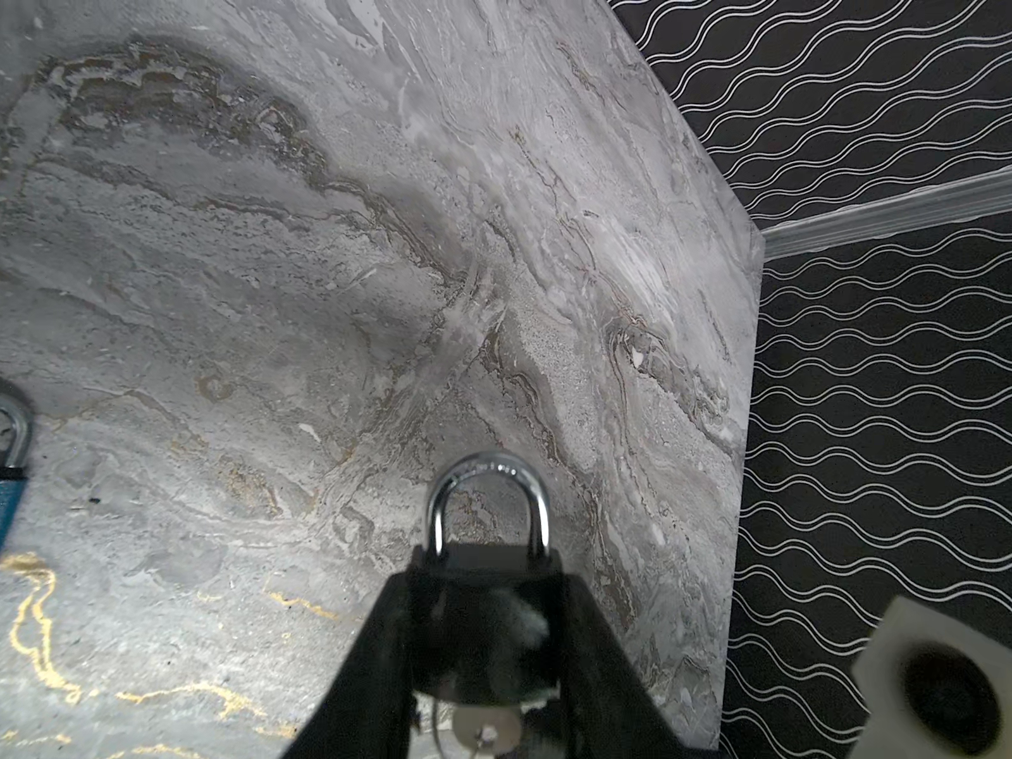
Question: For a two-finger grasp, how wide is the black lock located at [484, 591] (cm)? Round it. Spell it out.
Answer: Three centimetres

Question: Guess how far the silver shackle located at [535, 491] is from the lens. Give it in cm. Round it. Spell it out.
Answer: Nine centimetres

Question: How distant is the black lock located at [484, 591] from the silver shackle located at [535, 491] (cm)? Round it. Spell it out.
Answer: Two centimetres

